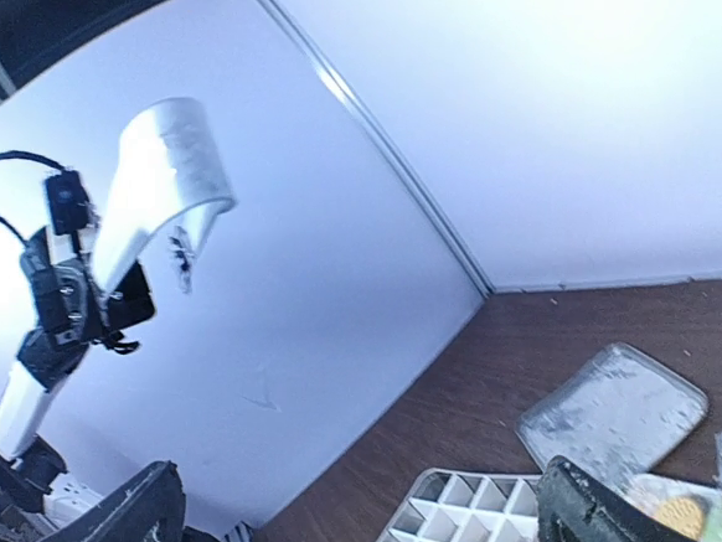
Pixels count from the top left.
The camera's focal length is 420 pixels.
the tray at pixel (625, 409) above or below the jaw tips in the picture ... Above.
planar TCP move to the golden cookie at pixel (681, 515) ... Right by 27.2 cm and down by 19.6 cm.
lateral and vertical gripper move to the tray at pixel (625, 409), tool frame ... Right by 31.1 cm and down by 22.3 cm.
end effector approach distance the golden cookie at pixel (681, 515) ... 6.7 cm.
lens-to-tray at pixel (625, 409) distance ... 39.3 cm.
